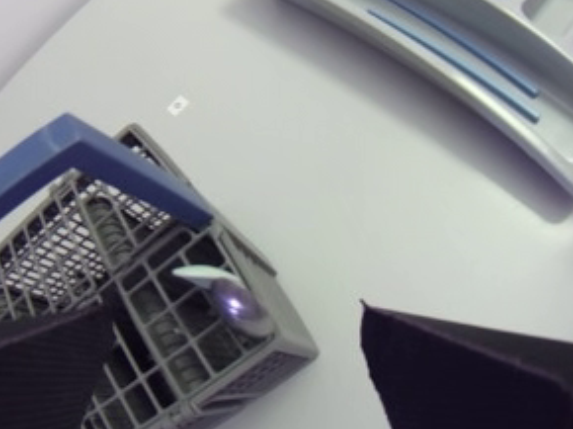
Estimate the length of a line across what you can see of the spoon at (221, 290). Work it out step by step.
True span ≈ 4.1 cm
Edges: (194, 265), (268, 334)
Span in pixels = √((268 − 194)² + (334 − 265)²) = 101 px
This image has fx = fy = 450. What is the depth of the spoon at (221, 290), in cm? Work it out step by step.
Distance from the camera = focal length × true span / span in pixels = 450 × 4.1 / 101 = 18.3 cm
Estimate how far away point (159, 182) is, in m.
0.175
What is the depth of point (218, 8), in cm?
43.5
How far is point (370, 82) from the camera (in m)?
0.340
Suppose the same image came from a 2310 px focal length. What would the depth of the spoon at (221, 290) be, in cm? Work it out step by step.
Distance from the camera = focal length × true span / span in pixels = 2310 × 4.1 / 101 = 93.8 cm
